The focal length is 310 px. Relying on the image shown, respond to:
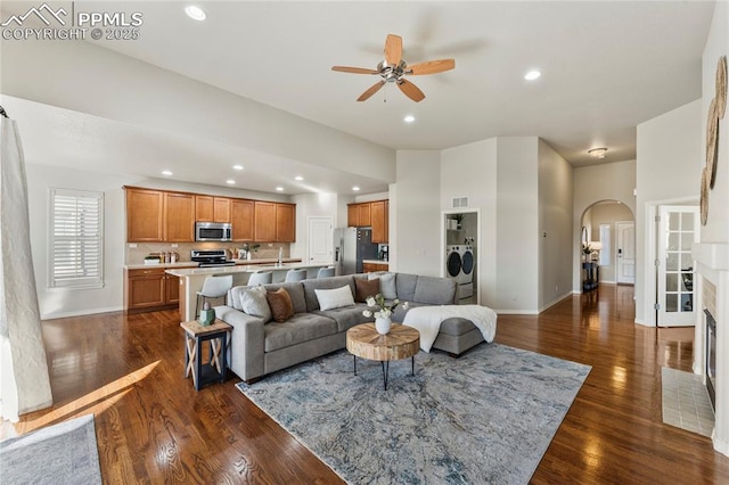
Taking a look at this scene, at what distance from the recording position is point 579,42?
2.96 metres

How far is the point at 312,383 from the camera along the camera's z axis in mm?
3066

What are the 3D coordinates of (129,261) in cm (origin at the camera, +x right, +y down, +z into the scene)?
(-477, 38, 630)

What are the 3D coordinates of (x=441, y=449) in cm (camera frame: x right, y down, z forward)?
(52, 140, 211)

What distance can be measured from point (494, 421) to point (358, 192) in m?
6.32

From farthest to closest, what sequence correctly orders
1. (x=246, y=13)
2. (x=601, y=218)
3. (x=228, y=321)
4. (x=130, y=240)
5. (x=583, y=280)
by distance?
1. (x=601, y=218)
2. (x=583, y=280)
3. (x=130, y=240)
4. (x=228, y=321)
5. (x=246, y=13)

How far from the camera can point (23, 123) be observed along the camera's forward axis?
11.0 feet

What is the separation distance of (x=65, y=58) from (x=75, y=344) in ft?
11.5

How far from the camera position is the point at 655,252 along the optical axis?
507cm

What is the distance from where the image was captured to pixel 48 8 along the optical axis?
2537 millimetres

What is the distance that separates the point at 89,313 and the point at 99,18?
5.35 metres

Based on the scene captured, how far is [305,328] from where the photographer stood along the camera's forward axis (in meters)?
3.48

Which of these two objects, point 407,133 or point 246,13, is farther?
point 407,133

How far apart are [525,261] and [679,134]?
2.84 metres

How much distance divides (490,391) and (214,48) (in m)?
4.23

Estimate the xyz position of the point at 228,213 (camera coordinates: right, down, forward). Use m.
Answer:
(-3.33, -0.71, 7.59)

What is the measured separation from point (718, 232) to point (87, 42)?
19.0 feet

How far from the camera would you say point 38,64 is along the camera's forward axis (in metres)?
2.76

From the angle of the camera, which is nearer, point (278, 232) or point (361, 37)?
point (361, 37)

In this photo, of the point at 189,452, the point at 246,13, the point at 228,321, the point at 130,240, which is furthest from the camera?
the point at 130,240

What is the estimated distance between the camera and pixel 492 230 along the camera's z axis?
5.89 meters

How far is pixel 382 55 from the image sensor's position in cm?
319
